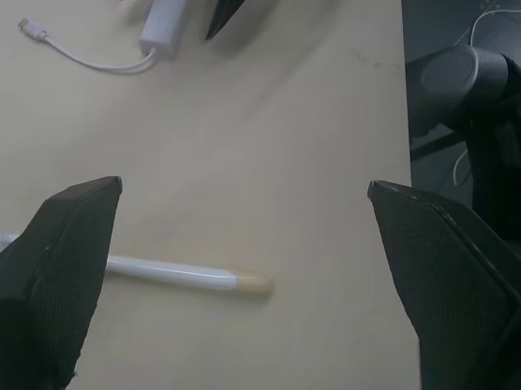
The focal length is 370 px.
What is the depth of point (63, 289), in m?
0.066
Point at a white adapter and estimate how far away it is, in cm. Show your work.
Position in the image: (166, 21)
Edges: (154, 0), (186, 12)
Apparent size = √((186 − 154)² + (12 − 0)²) = 34 px
Actual size ≈ 2.8 cm
Distance from the camera = focal length × actual size ÷ apparent size = 370 × 2.8 ÷ 34 = 30.5 cm
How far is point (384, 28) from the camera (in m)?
0.289
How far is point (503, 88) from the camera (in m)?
0.406
